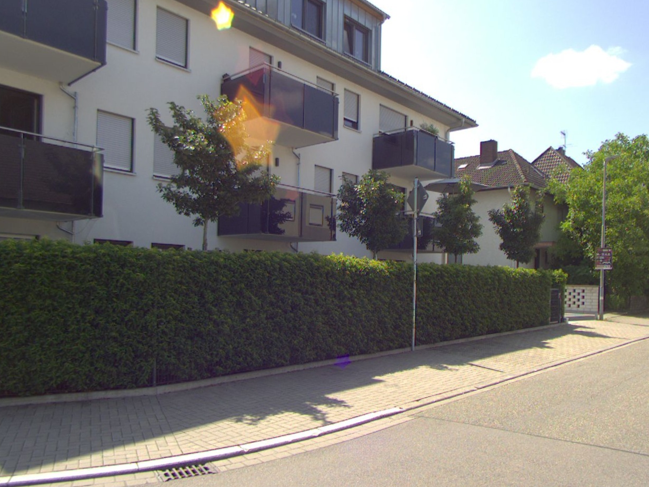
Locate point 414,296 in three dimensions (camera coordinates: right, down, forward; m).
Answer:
(2.07, 1.17, 11.86)

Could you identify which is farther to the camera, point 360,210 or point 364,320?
point 360,210

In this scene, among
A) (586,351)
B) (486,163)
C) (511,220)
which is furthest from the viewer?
(486,163)

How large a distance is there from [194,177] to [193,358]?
10.4ft

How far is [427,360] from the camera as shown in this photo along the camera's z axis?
9770mm

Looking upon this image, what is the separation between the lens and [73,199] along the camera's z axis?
9424 millimetres

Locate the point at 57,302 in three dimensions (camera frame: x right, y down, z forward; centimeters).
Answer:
(-338, 72, 648)

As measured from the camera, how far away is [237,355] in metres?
7.99

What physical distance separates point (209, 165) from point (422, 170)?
12.3 metres

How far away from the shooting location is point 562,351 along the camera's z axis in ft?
37.9

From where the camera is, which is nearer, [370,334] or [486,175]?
[370,334]

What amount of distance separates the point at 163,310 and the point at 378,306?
4.90 metres

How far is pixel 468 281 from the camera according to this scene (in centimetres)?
1360

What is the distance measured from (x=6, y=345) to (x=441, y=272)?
924cm

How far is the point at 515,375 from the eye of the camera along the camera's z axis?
28.7 feet

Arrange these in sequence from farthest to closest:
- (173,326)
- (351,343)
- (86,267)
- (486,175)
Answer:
(486,175), (351,343), (173,326), (86,267)

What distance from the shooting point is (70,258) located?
6599mm

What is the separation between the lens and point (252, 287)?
8351mm

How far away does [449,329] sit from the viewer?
1293 centimetres

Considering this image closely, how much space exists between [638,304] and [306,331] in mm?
25588

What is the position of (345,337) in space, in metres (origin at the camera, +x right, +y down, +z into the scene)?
(0.40, 1.74, 9.85)

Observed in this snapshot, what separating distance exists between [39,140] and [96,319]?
5.74 meters

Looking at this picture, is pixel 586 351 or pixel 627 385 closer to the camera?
pixel 627 385
